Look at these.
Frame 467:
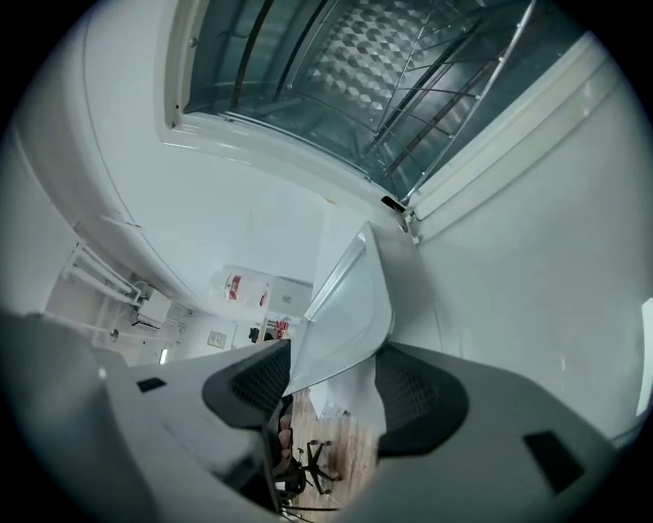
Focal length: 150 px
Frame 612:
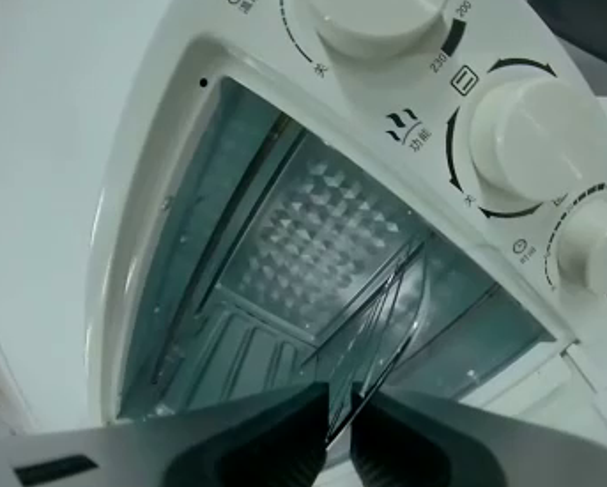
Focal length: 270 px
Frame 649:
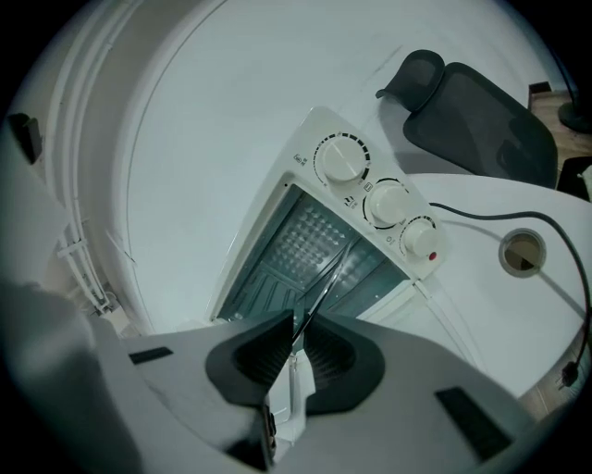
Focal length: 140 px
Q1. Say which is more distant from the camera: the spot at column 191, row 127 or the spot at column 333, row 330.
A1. the spot at column 191, row 127

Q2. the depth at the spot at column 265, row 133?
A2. approximately 45.2 centimeters

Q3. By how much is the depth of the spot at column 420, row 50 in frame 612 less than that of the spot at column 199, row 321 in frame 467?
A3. 322.5 centimeters

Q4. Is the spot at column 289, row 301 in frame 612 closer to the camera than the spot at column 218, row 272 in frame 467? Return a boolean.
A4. true

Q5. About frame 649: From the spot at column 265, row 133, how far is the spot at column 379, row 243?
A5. approximately 55.5 centimeters

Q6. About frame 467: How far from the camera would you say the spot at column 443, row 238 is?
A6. approximately 11.6 centimeters

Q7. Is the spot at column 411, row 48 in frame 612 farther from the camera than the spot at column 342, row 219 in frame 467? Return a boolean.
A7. false

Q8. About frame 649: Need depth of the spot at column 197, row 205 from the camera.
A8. approximately 60.1 centimeters

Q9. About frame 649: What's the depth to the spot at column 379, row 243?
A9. approximately 15.1 centimeters

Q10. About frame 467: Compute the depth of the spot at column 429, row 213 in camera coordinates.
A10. approximately 11.3 centimeters

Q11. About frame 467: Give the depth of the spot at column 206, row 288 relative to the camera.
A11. approximately 167.4 centimeters

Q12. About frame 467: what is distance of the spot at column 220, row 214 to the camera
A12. approximately 68.6 centimeters

